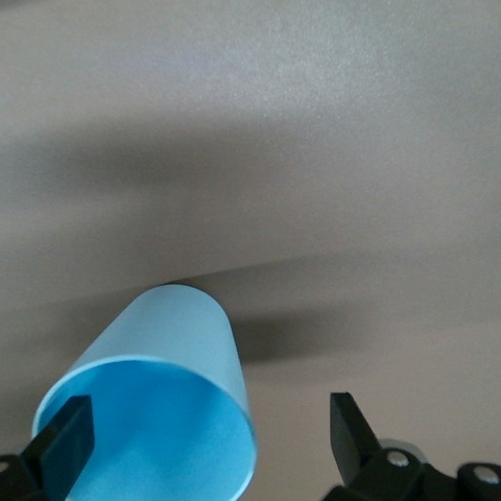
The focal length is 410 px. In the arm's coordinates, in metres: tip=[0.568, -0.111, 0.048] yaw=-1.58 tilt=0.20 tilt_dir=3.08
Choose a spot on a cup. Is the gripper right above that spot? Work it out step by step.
Cup: at (153, 419)
Where the gripper would land: (219, 334)
Offset right in the picture ≈ -0.029 m
Offset up in the picture ≈ -0.024 m
Picture right, in the arm's axes = (cos(yaw), sin(yaw)) = (cos(-1.58), sin(-1.58)) = (-0.009, -1.000)
Picture up, in the arm's axes = (-sin(yaw), cos(yaw)) = (1.000, -0.009)
Move = offset right · picture right + offset up · picture up = -0.029 · (-0.009, -1.000) + (-0.024) · (1.000, -0.009) = (-0.024, 0.029) m
Goal = tip + move = (0.568, -0.111) + (-0.024, 0.029) = (0.544, -0.082) m
Distance to move = √((-0.024)² + 0.029²) = 0.038 m
Lined up (within 0.02 m)? 0.038 ≥ 0.02, so no
